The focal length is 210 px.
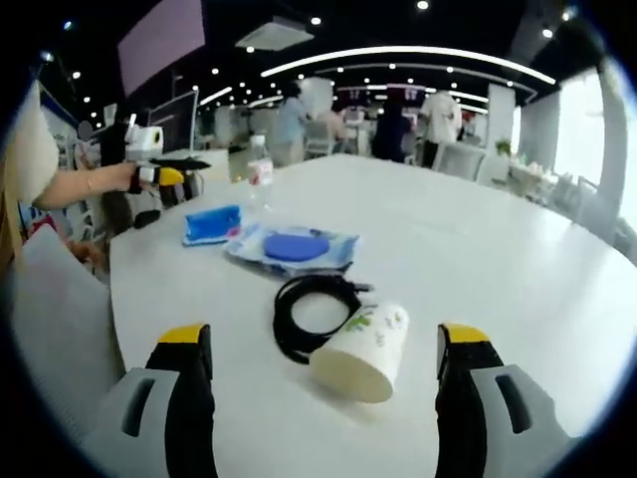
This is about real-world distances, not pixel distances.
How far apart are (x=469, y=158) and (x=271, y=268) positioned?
162.4cm

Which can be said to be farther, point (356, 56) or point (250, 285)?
point (356, 56)

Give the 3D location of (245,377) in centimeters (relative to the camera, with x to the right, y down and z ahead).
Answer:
(-7.4, 13.7, 15.8)

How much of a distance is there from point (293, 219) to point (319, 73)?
579.5 centimetres

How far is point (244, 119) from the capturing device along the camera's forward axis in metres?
4.495

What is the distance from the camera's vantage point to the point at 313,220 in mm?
439

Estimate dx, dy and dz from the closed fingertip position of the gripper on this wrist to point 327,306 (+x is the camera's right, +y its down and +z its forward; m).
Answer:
(-0.005, 0.029, 0.114)

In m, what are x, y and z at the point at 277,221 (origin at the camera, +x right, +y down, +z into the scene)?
(-0.097, -0.028, 0.442)

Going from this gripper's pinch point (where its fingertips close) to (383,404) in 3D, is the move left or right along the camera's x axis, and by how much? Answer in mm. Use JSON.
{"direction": "right", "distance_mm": 41}

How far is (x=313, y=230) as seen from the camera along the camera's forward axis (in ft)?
1.272

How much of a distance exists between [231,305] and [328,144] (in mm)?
2932

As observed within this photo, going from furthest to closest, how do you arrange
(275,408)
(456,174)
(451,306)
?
(456,174), (451,306), (275,408)

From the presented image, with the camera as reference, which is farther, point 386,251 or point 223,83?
point 223,83

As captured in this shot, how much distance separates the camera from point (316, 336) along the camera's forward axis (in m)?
0.194

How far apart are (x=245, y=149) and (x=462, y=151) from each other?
490.2 cm

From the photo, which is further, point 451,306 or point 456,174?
point 456,174

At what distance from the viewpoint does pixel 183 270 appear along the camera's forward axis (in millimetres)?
296

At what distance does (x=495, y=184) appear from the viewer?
309.0cm

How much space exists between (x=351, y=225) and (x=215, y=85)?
5692mm

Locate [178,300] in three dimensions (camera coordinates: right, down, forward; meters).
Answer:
(-0.204, 0.093, 0.238)

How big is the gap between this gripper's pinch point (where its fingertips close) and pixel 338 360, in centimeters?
3.2

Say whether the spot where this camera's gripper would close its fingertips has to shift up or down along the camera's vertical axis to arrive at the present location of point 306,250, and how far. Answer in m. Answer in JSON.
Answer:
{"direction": "up", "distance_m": 0.032}

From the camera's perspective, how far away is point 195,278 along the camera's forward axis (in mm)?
281

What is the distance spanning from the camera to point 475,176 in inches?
51.09

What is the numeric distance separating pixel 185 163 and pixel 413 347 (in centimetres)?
49.3

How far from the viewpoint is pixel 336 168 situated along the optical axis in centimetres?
85.2

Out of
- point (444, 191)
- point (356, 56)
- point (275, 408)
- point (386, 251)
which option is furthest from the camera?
point (356, 56)
